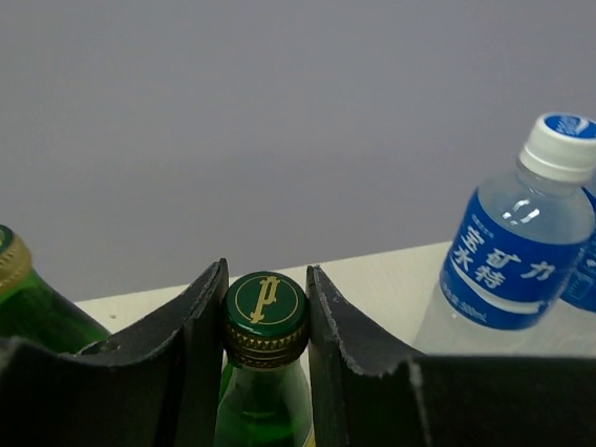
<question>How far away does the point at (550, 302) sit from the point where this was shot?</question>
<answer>227 mm.</answer>
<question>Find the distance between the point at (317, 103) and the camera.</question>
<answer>325 mm.</answer>
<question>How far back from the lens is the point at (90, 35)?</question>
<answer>262 mm.</answer>
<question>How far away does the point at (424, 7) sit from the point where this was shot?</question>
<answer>303 mm.</answer>
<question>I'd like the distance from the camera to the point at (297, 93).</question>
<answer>317 mm.</answer>
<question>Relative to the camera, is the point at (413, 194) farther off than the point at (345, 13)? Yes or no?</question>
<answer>Yes.</answer>
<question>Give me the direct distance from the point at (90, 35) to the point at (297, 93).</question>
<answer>147 mm.</answer>
